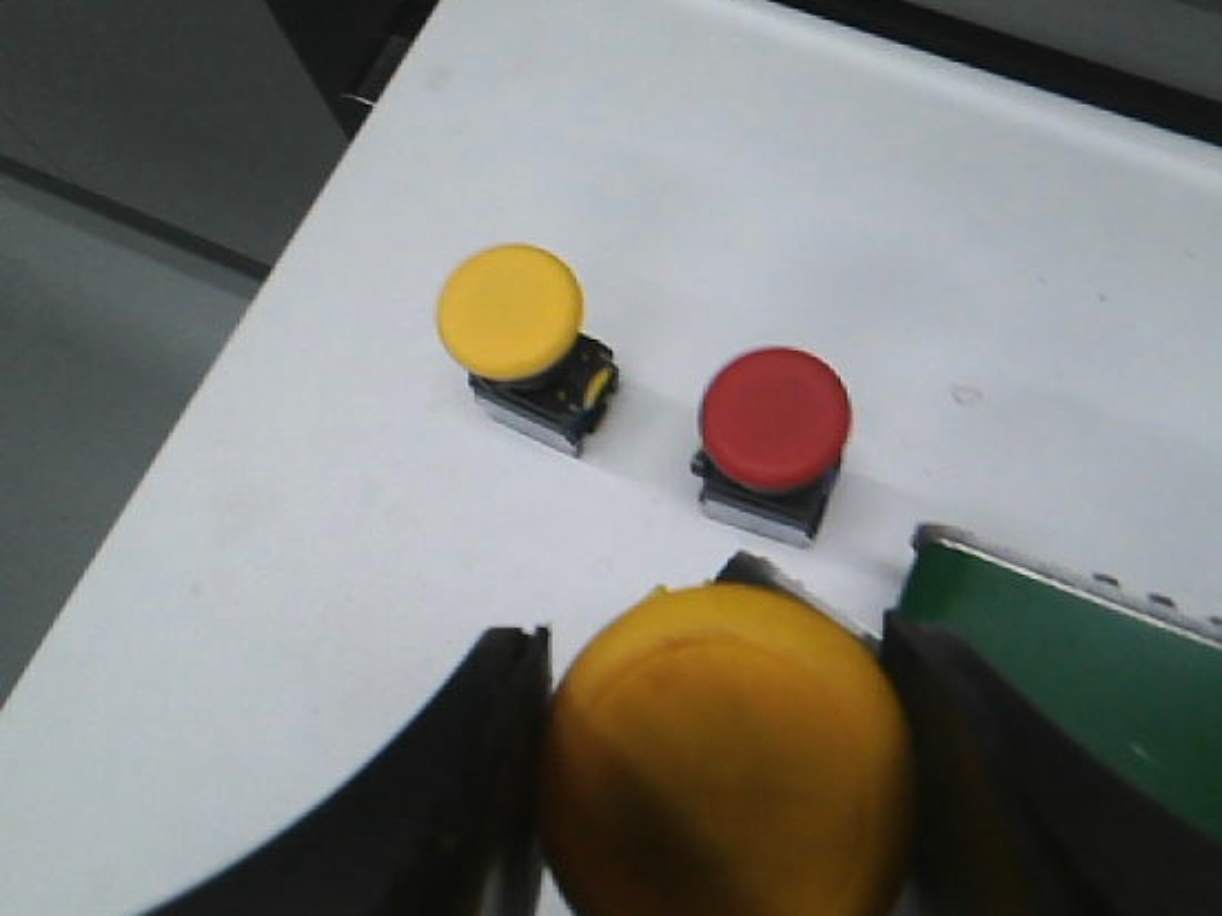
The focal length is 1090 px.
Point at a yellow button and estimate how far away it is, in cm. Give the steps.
Pixel: (511, 304)
Edges: (440, 312), (582, 312)
Apparent size = 582 − 440 = 142 px
Real size ≈ 3.7 cm
Depth = focal length × real size / apparent size = 1090 × 3.7 / 142 = 28.4 cm
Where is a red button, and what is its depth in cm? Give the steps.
Pixel: (777, 411)
Edges: (701, 420), (850, 420)
Apparent size = 850 − 701 = 149 px
Real size ≈ 3.7 cm
Depth = focal length × real size / apparent size = 1090 × 3.7 / 149 = 27.1 cm
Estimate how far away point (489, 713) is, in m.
0.094
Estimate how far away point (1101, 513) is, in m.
0.337
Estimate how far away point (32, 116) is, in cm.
97.6
